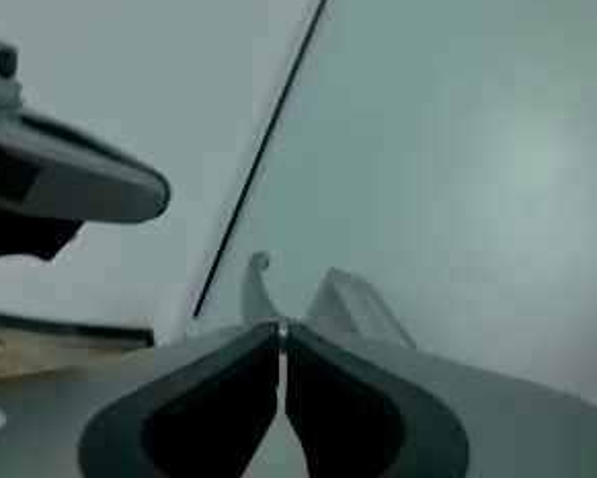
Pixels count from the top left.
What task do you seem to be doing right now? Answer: Possibly reaching for a pale hooked piece
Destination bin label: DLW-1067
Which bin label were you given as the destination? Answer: DLW-1067
Which of the spot at (491, 87) and the spot at (152, 335) is the camera farther from? Tell me briefly. Answer: The spot at (152, 335) is farther.
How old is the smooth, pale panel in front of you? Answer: I can't tell the panel's age from a photo.
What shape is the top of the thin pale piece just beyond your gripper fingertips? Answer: Its top curls over into a small hook.
